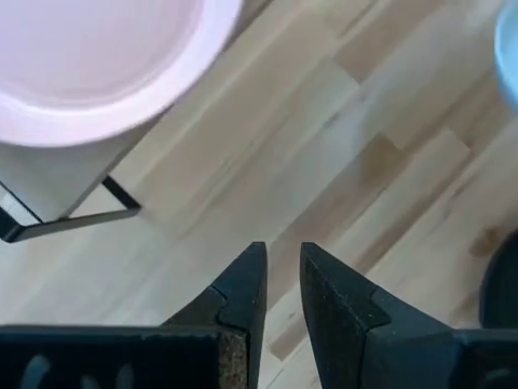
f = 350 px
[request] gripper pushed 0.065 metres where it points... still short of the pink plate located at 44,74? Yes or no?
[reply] Yes.
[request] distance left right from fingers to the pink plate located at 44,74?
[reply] Left: 5.0 inches.
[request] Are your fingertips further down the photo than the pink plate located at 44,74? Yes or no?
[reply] Yes.
